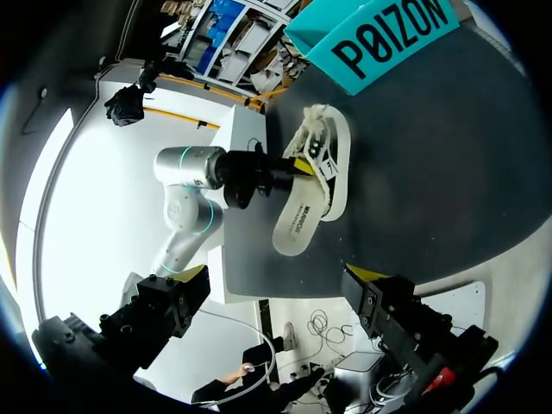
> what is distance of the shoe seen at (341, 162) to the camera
approx. 314 mm
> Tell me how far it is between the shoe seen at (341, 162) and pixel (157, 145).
approx. 1878 mm
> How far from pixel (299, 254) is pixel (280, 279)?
approx. 101 mm
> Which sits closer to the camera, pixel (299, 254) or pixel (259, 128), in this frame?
pixel (299, 254)
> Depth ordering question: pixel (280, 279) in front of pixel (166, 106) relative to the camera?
yes
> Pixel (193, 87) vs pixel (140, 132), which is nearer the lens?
pixel (140, 132)
